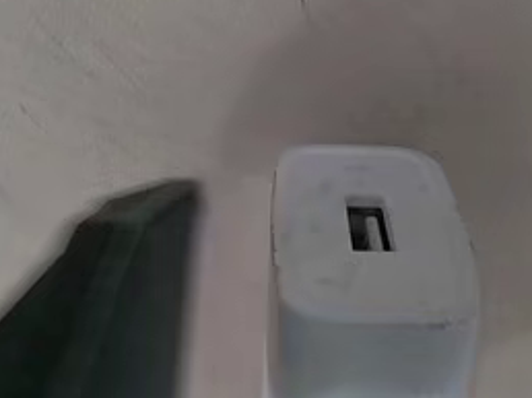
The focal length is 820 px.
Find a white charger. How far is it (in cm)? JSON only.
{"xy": [366, 320], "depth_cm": 8.3}
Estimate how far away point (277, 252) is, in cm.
9.2
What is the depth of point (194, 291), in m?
0.125
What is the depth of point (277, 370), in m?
0.090
